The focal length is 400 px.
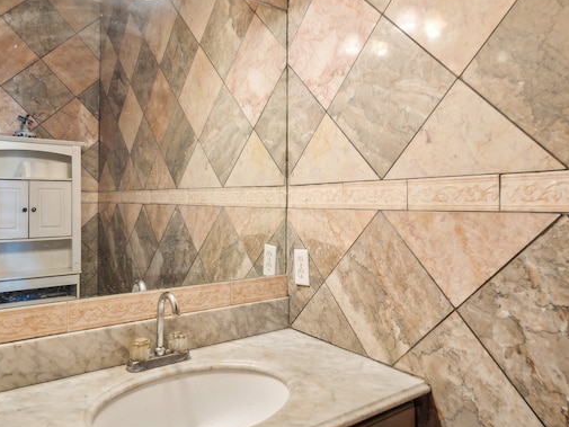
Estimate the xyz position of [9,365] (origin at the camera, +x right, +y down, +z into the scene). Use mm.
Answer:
(-654, 361, 964)

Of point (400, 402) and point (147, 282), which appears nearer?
point (400, 402)

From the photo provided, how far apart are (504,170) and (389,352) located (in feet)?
1.87

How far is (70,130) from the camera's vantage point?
108 centimetres

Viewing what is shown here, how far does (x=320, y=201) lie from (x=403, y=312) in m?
0.45

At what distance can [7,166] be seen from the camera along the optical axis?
0.98 m

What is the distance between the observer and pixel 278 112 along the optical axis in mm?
1484

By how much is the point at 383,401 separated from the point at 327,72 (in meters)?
0.97

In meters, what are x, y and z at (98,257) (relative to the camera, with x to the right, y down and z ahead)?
(-0.51, 0.12, 1.11)

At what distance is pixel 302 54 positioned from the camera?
1408 mm

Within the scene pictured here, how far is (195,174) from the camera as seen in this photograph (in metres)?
1.36

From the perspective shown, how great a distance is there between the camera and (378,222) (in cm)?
115

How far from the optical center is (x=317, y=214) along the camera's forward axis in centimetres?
137

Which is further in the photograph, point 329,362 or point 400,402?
point 329,362

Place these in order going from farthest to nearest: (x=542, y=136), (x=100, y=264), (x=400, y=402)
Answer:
(x=100, y=264) → (x=400, y=402) → (x=542, y=136)

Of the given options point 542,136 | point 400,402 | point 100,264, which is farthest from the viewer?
point 100,264

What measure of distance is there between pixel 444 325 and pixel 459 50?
2.16 feet

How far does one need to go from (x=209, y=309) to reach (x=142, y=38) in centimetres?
86

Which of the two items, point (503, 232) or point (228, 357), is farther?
point (228, 357)

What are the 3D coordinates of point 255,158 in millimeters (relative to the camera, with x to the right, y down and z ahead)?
(-107, -202, 1464)

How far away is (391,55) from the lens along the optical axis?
1.10 meters

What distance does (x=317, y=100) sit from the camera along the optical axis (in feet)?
4.43

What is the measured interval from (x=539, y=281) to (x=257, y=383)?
0.74 metres
